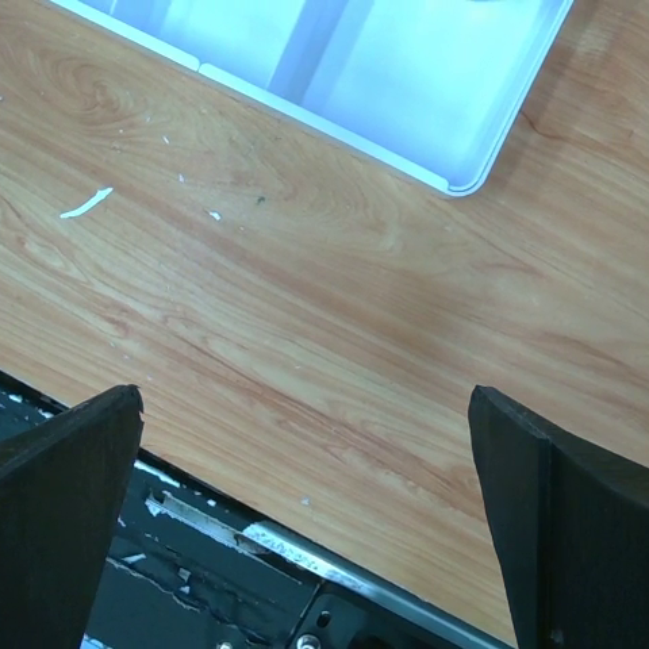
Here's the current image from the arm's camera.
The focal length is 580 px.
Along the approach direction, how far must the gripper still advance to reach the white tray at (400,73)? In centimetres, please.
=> Approximately 19.2 cm.
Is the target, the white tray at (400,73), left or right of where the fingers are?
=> Right.
